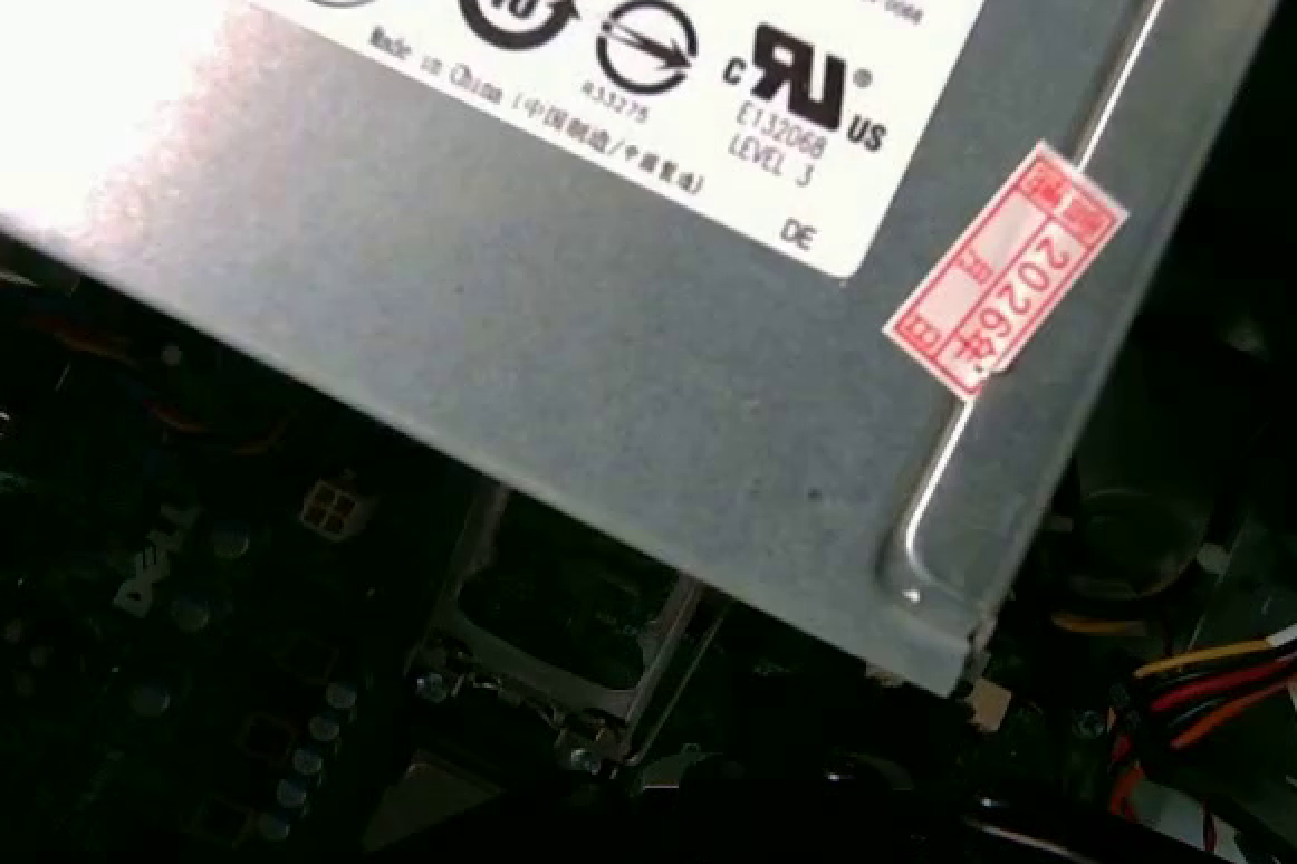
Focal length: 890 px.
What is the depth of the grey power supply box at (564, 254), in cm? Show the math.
Physical span ~ 6.6 cm
Edge pixels: (47, 254), (1161, 254)
Span in pixels = 1161 - 47 = 1114 px
Depth = focal length * physical span / span in pixels = 890 * 6.6 / 1114 = 5.3 cm
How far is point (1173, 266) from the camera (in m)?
0.210
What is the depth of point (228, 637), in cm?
18.8
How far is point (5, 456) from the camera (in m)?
0.186
